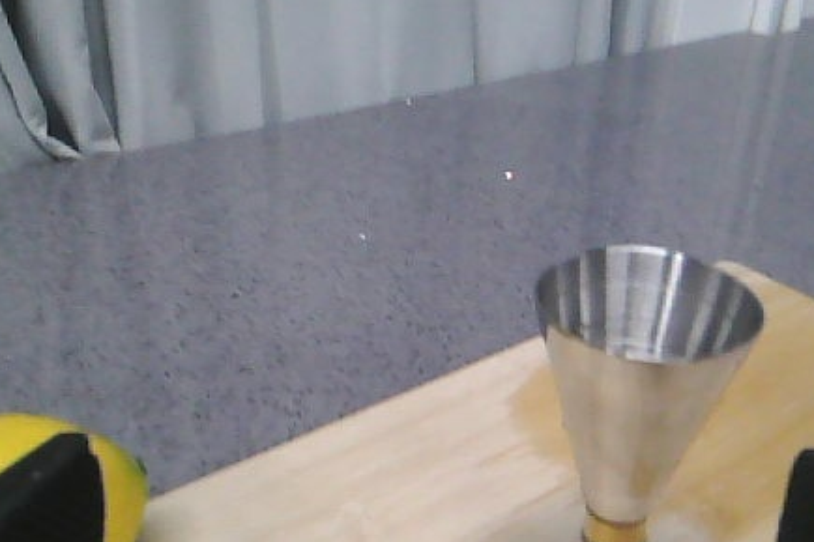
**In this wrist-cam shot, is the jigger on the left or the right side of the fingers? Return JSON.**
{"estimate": "right"}

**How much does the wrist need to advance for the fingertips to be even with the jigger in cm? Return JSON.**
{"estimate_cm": 8.4}

